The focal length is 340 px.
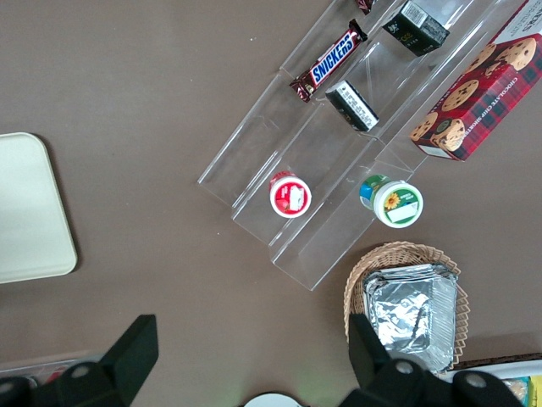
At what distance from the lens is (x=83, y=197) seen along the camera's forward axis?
577mm

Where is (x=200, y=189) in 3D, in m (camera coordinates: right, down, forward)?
(-0.132, -0.020, 0.586)

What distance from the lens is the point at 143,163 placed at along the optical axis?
1.871ft

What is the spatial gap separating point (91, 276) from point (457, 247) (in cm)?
68.2

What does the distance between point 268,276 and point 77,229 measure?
0.347m

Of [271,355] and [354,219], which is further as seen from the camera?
[271,355]

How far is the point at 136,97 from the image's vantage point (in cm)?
54.5

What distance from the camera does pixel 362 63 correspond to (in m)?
0.546

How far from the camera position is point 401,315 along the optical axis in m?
0.603

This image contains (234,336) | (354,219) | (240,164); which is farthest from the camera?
(234,336)

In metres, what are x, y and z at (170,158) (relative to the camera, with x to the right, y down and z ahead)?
(-0.179, -0.071, 0.571)

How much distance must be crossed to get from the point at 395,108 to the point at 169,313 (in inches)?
21.40

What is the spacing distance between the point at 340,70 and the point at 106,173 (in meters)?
0.423

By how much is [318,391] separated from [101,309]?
1.495ft

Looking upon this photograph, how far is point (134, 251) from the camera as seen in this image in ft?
1.990

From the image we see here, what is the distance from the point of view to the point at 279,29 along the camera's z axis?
0.536 meters

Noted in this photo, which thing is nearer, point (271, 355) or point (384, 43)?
point (384, 43)

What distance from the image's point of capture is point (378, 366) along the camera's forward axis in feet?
0.342

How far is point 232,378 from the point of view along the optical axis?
673 mm

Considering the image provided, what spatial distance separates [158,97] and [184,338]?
0.444 meters

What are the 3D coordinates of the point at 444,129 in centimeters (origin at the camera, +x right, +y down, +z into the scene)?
(18.8, -8.0, 37.9)

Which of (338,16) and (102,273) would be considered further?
(102,273)

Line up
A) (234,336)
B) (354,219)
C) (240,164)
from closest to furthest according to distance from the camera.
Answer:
(354,219)
(240,164)
(234,336)
